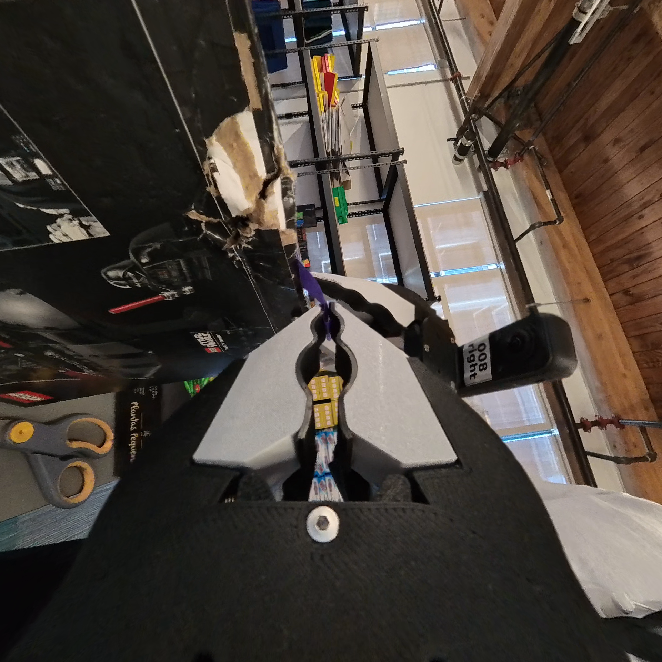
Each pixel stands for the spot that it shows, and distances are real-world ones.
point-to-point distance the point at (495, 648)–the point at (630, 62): 3.6 m
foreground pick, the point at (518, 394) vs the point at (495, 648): the point at (495, 648)
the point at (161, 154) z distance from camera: 0.1 m
